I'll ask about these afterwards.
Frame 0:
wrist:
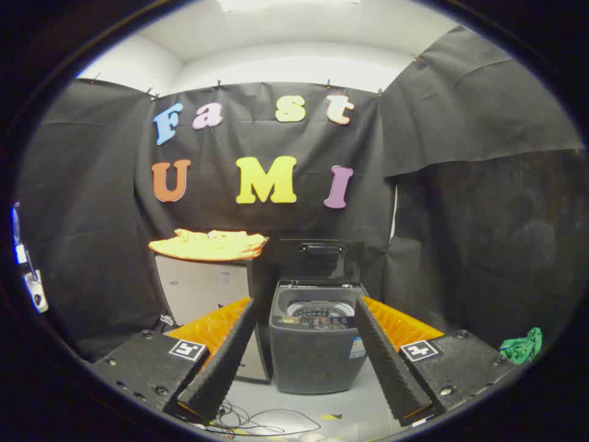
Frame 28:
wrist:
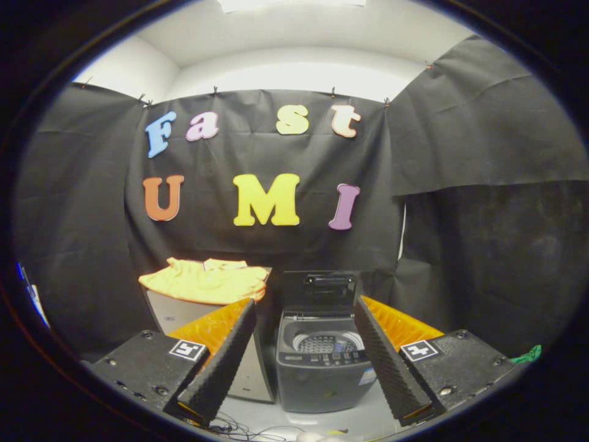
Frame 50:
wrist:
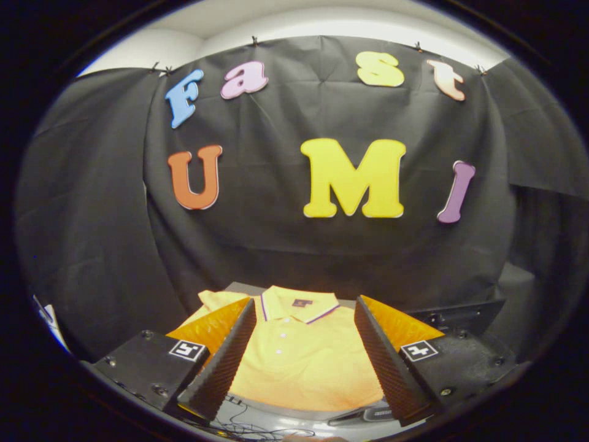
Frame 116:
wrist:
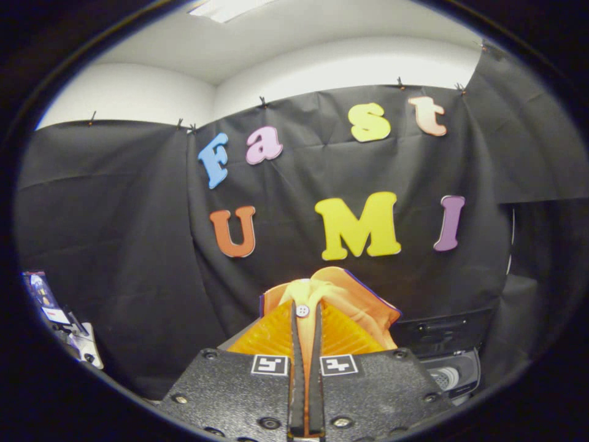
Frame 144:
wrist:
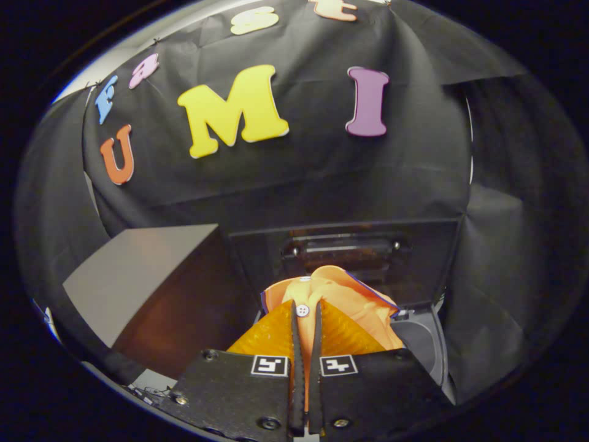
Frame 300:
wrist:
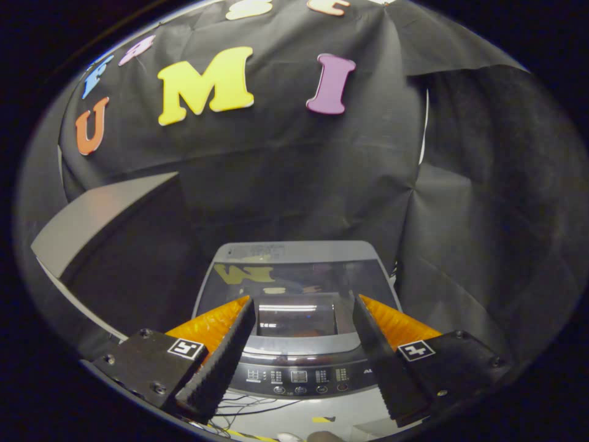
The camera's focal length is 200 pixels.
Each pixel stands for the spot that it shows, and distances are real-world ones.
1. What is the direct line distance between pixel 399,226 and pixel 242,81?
33.1 inches
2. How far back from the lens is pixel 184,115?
20.1 inches
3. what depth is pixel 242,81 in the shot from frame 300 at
18.7 inches
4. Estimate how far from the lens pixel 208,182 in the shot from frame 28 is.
39.8 inches
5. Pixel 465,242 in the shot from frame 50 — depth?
23.2 inches
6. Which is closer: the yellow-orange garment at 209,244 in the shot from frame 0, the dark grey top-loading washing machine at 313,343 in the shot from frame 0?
the dark grey top-loading washing machine
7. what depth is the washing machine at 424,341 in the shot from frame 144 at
9.4 inches
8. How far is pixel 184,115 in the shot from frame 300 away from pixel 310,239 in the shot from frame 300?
29.8 inches
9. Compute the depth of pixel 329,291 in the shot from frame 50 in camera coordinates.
30.4 inches
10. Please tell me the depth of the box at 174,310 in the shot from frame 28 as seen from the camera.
17.5 inches
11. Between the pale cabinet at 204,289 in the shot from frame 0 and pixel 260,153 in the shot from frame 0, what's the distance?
35.6 inches
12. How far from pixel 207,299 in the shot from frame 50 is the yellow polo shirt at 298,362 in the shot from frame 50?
9.1 inches
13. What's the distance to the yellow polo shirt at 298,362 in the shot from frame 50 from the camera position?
8.8 inches
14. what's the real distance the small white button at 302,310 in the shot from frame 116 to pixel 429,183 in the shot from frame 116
34.5 inches
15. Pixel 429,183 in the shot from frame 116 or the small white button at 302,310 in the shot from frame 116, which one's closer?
the small white button at 302,310 in the shot from frame 116
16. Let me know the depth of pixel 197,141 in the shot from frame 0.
42.0 inches
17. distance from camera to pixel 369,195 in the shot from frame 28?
42.3 inches
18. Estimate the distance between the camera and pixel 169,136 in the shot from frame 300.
21.4 inches
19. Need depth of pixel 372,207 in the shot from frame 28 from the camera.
42.0 inches
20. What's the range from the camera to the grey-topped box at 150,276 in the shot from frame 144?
8.3 inches
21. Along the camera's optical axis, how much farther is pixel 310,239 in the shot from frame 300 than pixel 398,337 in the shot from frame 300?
29.6 inches
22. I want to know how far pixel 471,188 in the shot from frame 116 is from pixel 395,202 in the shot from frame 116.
16.7 inches
